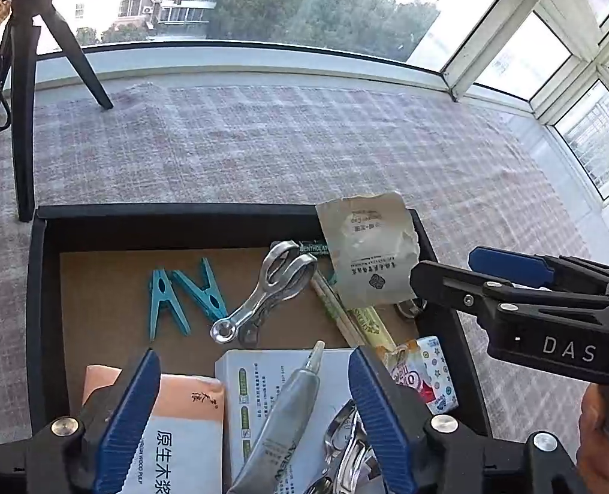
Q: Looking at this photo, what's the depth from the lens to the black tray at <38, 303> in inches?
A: 7.1 in.
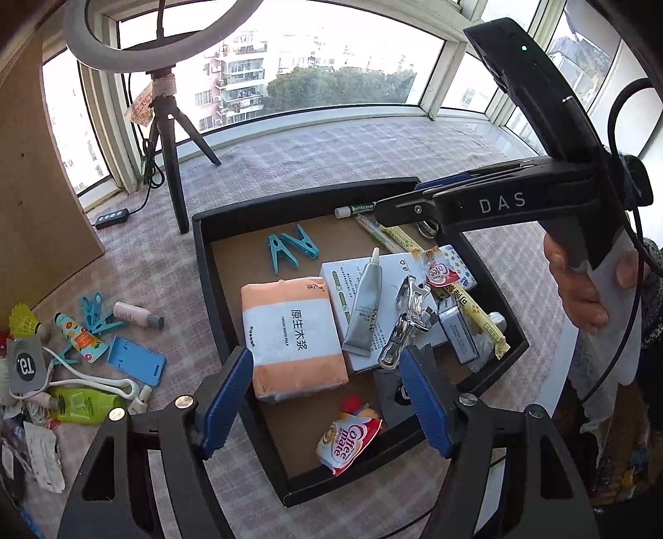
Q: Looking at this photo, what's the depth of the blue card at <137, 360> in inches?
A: 8.4 in.
